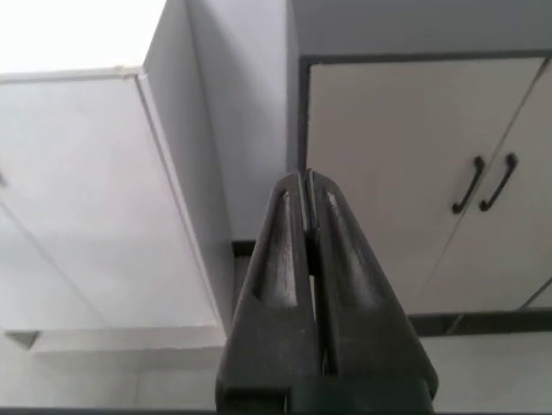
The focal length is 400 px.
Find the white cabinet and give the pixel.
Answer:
(51, 196)

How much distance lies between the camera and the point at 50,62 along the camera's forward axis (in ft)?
1.380

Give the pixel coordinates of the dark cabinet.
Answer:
[460,182]

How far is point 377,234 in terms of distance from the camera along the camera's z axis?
2.540 ft

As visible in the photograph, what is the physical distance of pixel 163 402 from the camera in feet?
3.093

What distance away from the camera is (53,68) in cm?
41.8

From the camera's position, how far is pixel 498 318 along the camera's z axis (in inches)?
44.91
